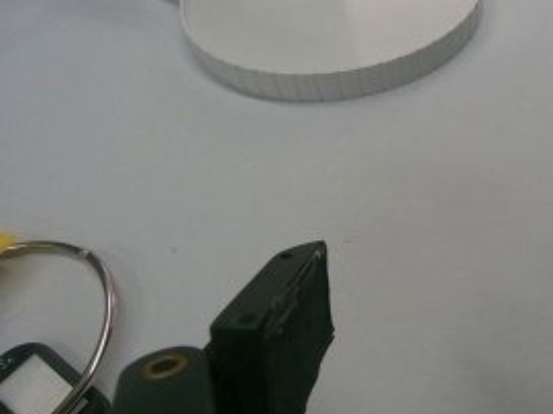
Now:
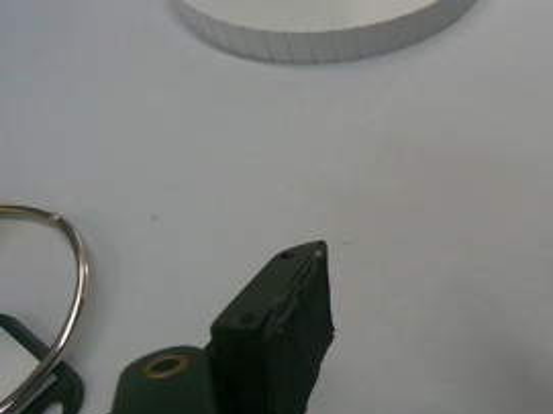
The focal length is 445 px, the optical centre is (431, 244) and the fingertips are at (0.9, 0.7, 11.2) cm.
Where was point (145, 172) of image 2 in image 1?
[166, 207]
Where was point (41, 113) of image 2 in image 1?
[69, 154]
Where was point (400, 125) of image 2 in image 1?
[403, 156]
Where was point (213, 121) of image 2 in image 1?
[227, 158]
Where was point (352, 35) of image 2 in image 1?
[355, 75]
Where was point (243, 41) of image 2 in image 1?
[255, 83]
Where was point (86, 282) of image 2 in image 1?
[113, 312]
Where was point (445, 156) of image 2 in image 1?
[446, 183]
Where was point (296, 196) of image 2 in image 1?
[305, 226]
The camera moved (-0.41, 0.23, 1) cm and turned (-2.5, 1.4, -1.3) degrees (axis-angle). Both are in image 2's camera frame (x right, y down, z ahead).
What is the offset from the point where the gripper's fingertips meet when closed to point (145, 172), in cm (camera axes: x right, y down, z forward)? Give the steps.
Same point in image 1: (166, 207)
Lens distortion: small
Corrected for the turn = (166, 207) rotated by (2.5, -1.4, 1.3) degrees = (151, 180)
Shift in y = 180 - 172 = 8 px, too small to triangulate
Depth by eye: about 17.0 cm
Right of the camera = (x - centre x) * depth / focal length = (145 - 431) * 17.0 / 445 = -10.9 cm
Down from the camera = (y - centre y) * depth / focal length = (172 - 244) * 17.0 / 445 = -2.8 cm
From the fingertips = (right, down, depth) - fingertips = (-10.9, -2.8, 17.0) - (0.9, 0.7, 11.2) = (-11.8, -3.5, 5.8) cm
Between the fingers? no
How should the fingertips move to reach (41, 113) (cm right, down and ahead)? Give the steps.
Same point in image 1: (69, 154)
Lens distortion: small, but the shift is too small to rely on once the turn is undone
Depth by eye: about 18.6 cm
Right of the camera: about -16.5 cm
Down from the camera: about -5.5 cm
From the fingertips = (right, down, depth) - fingertips = (-16.5, -5.5, 18.6) - (0.9, 0.7, 11.2) = (-17.4, -6.2, 7.4) cm
Between the fingers? no
